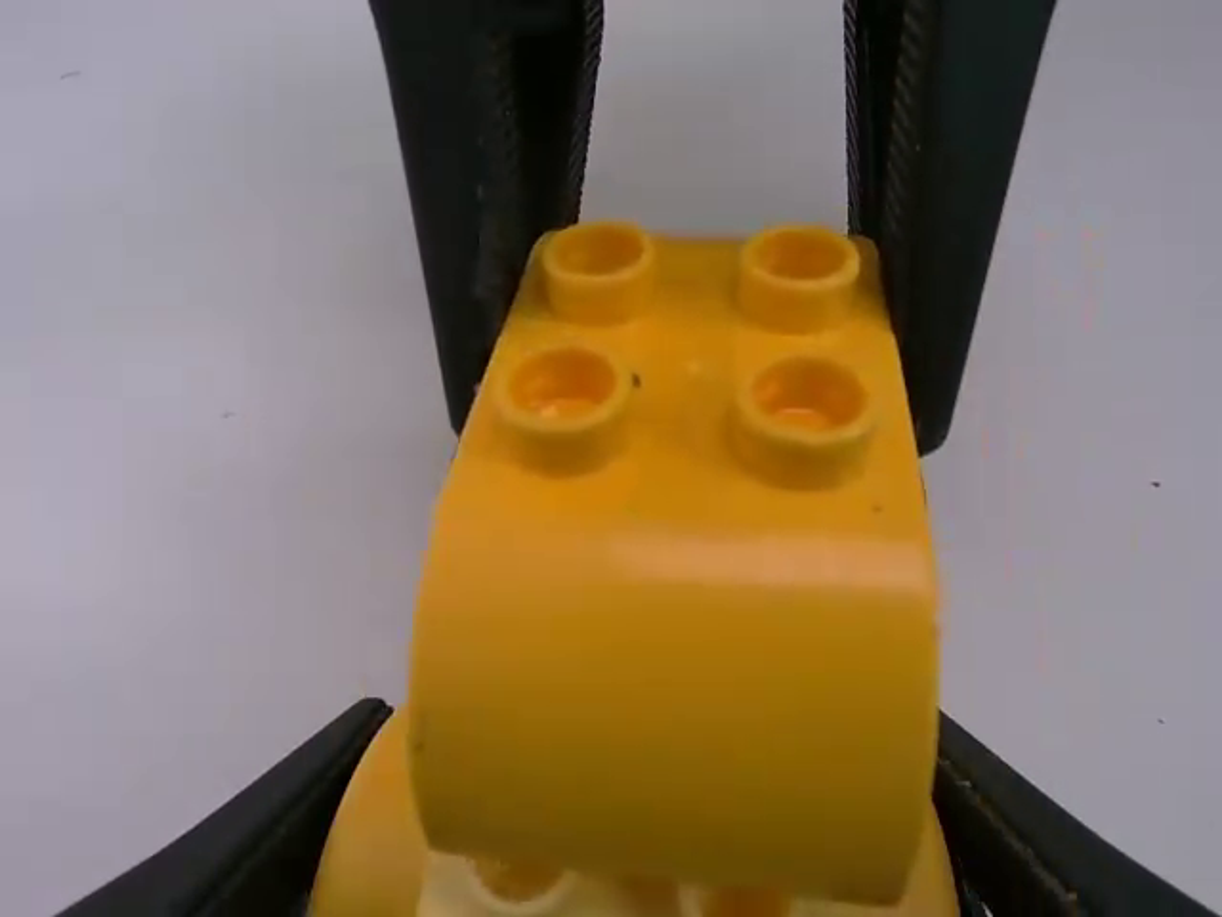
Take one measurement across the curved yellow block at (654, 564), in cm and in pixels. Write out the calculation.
Real size ≈ 3.2 cm
Edge pixels: (426, 564), (934, 564)
Apparent size = 934 − 426 = 508 px
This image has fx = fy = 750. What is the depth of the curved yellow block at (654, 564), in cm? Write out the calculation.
Depth = focal length × real size ÷ apparent size = 750 × 3.2 ÷ 508 = 4.7 cm
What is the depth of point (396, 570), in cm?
12.0
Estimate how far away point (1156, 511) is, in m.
0.12
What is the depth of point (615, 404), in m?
0.05
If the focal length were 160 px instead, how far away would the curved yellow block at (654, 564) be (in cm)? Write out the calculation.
Depth = focal length × real size ÷ apparent size = 160 × 3.2 ÷ 508 = 1.0 cm
